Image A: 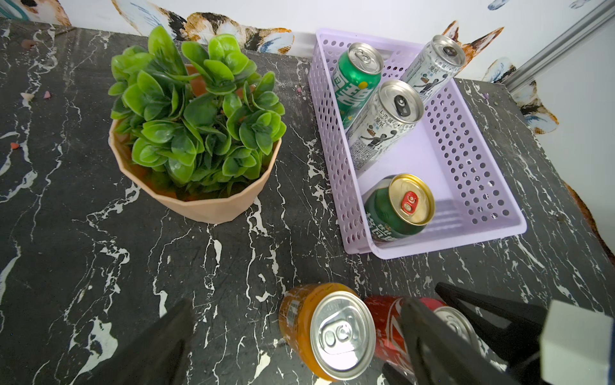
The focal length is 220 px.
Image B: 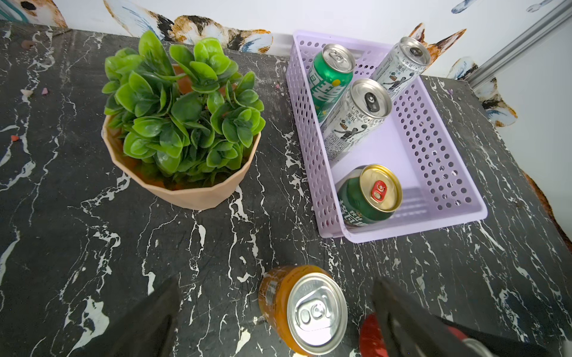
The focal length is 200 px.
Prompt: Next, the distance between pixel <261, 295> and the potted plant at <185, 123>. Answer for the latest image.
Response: That's roughly 19.9 cm.

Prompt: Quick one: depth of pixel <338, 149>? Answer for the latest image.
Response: It's about 27.9 cm away.

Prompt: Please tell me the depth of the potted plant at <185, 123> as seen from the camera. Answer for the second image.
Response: Close to 16.0 cm.

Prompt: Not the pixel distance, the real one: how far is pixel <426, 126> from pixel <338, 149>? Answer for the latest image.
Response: Best guess: 22.8 cm.

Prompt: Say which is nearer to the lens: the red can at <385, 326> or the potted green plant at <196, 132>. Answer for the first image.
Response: It's the potted green plant.

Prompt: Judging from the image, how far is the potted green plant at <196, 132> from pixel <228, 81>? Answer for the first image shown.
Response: Around 4.3 cm.

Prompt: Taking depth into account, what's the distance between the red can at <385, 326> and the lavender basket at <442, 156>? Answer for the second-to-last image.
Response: Around 32.7 cm.

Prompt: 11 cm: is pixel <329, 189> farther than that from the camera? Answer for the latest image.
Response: Yes.

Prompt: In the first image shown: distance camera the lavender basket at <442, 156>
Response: 41.0 cm from the camera.

